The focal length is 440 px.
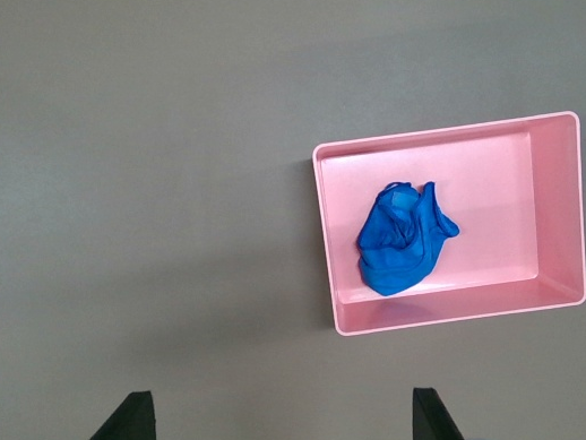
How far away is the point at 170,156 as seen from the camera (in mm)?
633

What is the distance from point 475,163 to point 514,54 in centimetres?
15.6

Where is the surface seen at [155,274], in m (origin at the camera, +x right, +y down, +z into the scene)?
(-0.203, 0.081, 0.653)

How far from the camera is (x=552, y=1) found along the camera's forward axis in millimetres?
586

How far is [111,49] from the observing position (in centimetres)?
62.1

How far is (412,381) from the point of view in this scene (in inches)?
25.75

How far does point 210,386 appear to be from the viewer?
66.9 centimetres

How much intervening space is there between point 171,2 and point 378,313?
1.671 ft

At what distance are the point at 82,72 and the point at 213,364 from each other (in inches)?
18.12

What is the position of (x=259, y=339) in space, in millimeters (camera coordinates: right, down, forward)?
(-50, 181, 657)

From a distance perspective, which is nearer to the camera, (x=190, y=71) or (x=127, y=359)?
(x=190, y=71)

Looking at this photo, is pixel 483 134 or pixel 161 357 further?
pixel 161 357

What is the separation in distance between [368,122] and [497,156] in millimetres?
189

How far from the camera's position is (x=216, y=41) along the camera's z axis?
61.3cm

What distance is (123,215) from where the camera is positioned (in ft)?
2.119

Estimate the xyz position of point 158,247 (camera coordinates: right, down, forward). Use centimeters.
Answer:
(-19.6, 4.0, 64.8)

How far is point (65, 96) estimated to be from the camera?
0.632 m

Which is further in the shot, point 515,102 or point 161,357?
point 161,357

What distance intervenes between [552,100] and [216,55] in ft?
1.547

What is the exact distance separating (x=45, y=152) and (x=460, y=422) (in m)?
0.741

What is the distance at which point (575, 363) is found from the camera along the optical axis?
639 millimetres
